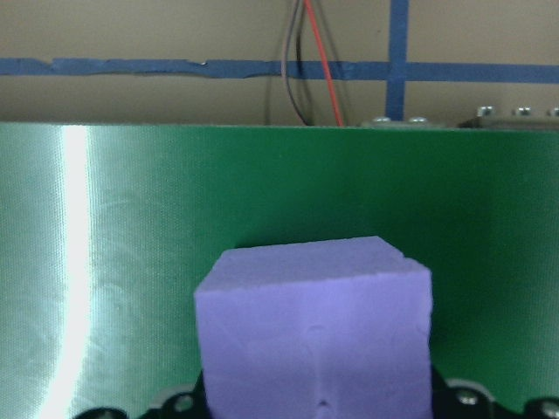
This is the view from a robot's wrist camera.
### What's the distance to the block at (314, 336) from the camera position? [cm]
approximately 11.3 cm

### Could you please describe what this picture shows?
A pale purple block sits close to the camera in front of a shiny green surface, with dark gripper parts at the bottom edge and blue tape and thin wires on a beige surface at the top.

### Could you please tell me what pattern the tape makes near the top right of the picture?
The blue strips cross each other, with one running across and another running up and down.

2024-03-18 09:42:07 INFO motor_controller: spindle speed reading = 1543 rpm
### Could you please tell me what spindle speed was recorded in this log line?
The recorded spindle speed was 1543 rpm.

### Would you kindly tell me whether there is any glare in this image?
Yes, there is a bright vertical streak of glare on the left side.

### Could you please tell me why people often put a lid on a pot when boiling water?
A lid traps heat and steam, so the water comes to a boil faster.

